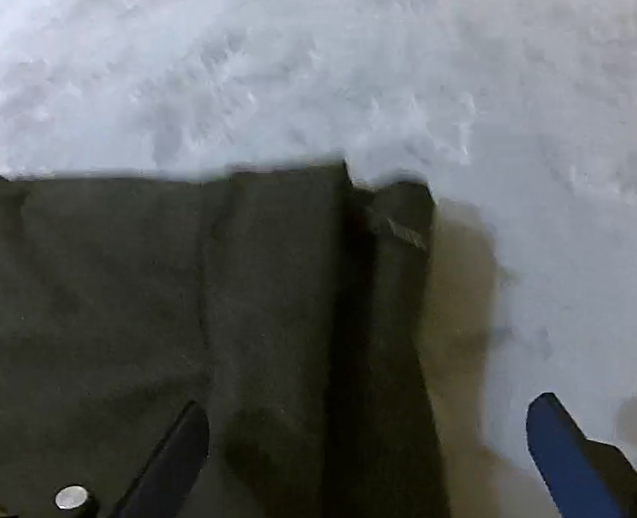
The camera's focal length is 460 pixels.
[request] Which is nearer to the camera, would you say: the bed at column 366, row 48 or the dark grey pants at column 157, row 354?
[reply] dark grey pants
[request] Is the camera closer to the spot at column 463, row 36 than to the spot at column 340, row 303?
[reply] No
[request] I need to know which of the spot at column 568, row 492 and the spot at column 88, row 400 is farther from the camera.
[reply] spot at column 88, row 400
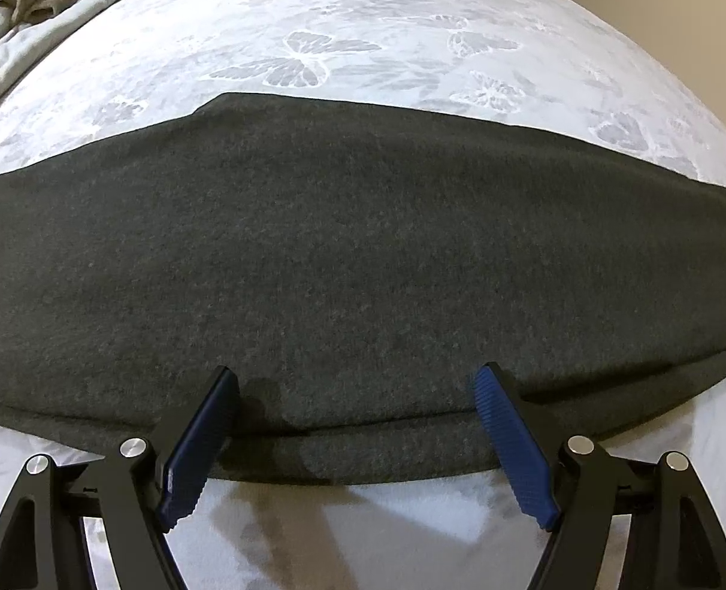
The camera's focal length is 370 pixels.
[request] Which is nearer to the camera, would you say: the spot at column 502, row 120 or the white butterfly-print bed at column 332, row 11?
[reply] spot at column 502, row 120
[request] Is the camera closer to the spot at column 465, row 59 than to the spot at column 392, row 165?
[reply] No
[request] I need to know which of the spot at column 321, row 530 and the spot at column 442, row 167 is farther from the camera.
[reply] spot at column 442, row 167
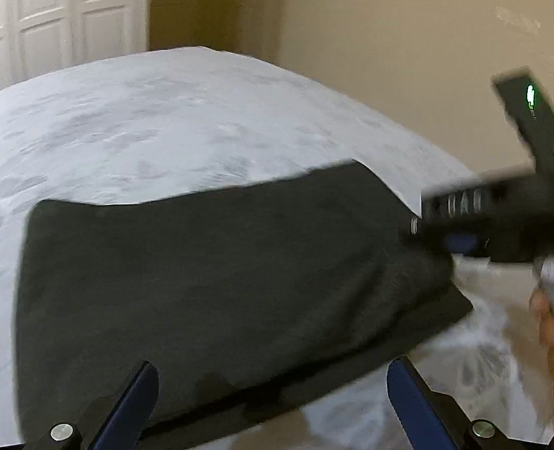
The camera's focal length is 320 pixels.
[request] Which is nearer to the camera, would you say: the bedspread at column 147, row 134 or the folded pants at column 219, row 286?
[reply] folded pants
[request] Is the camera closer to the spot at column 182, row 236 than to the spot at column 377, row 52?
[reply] Yes
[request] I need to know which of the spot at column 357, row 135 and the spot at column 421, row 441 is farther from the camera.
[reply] spot at column 357, row 135
